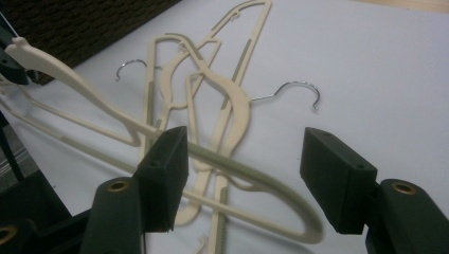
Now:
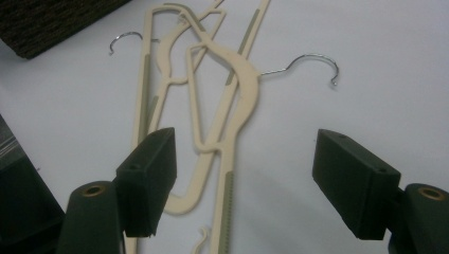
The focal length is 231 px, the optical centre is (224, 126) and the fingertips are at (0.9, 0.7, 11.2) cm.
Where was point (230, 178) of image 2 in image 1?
[224, 193]
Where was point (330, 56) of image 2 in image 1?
[313, 83]
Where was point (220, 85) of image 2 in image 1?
[216, 109]
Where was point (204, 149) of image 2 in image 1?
[202, 168]
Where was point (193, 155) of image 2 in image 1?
[192, 172]
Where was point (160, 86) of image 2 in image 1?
[163, 110]
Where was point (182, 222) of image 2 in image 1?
[183, 233]
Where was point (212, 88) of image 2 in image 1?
[209, 112]
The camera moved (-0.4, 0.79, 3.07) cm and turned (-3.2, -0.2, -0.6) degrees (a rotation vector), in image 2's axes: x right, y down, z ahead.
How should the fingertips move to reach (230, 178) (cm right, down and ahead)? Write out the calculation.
Match in image 1: (224, 193)
Lens distortion: small
Without the rotation = (224, 193) rotated by (3.2, 0.2, 0.6) degrees = (224, 179)
Parallax in x = 224 - 230 = -6 px, too small to triangulate
Depth: about 18.1 cm
Right of the camera = (x - centre x) * depth / focal length = (230 - 224) * 18.1 / 231 = 0.5 cm
Down from the camera = (y - centre y) * depth / focal length = (178 - 126) * 18.1 / 231 = 4.1 cm
From the fingertips = (right, down, depth) - fingertips = (0.5, 4.1, 18.1) - (0.9, 0.7, 11.2) = (-0.4, 3.4, 6.9) cm
If I closed now, would that point be between the fingertips? no
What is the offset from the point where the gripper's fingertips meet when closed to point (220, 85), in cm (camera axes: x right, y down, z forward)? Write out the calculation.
Match in image 1: (216, 109)
Lens distortion: small
Without the rotation = (216, 109) rotated by (3.2, 0.2, 0.6) degrees = (217, 96)
Parallax in y = 96 - 85 = 11 px
Pixels from centre = 96 - 126 = -30 px
Depth = (focal length * move down - pixels from centre * move ahead) / parallax = (231 * 0.79 - (-30) * 3.07) / 11 = (182.49 - (-92.1)) / 11 = 274.59 / 11 = 25.0 cm
Right of the camera = (x - centre x) * depth / focal length = (220 - 224) * 25.0 / 231 = -0.4 cm
Down from the camera = (y - centre y) * depth / focal length = (85 - 126) * 25.0 / 231 = -4.4 cm
From the fingertips = (right, down, depth) - fingertips = (-0.4, -4.4, 25.0) - (0.9, 0.7, 11.2) = (-1.3, -5.1, 13.8) cm
If I closed now, would that point be between the fingertips? no
